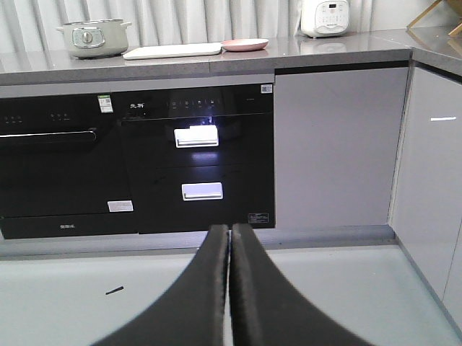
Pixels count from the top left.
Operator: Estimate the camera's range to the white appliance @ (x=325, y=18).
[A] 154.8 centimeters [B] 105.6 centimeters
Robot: A
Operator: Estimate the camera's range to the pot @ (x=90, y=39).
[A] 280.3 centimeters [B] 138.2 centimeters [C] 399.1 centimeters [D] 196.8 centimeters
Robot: B
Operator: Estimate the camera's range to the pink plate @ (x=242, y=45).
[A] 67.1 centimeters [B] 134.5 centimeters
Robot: B
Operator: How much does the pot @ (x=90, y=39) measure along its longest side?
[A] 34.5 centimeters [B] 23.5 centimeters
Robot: B
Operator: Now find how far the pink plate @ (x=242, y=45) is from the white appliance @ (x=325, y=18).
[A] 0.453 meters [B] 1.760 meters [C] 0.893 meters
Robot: A
